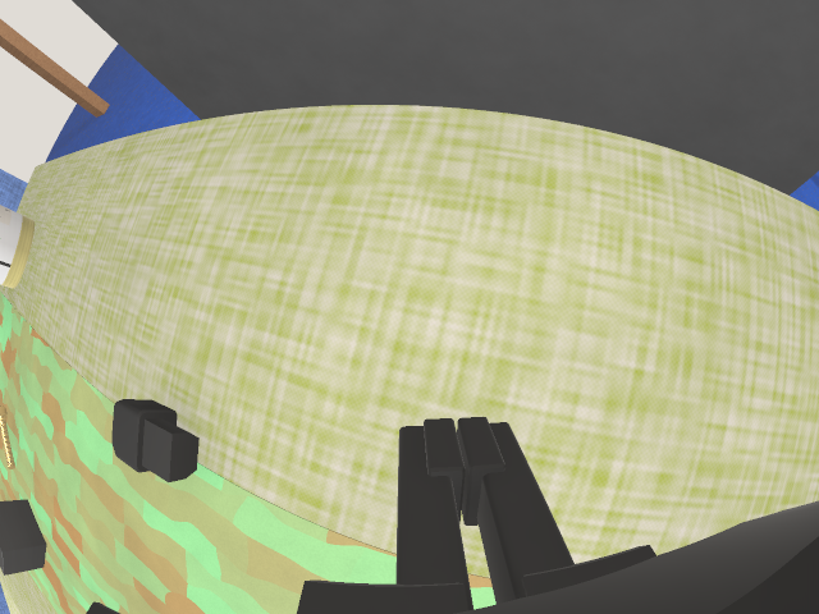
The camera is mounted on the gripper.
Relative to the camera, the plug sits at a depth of 0.091 meters.
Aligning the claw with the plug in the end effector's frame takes 0.093 meters left and 0.017 meters down.
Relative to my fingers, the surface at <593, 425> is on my right.
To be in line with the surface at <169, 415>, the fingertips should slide 0.094 meters left.
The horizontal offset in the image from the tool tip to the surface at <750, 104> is 0.314 meters right.
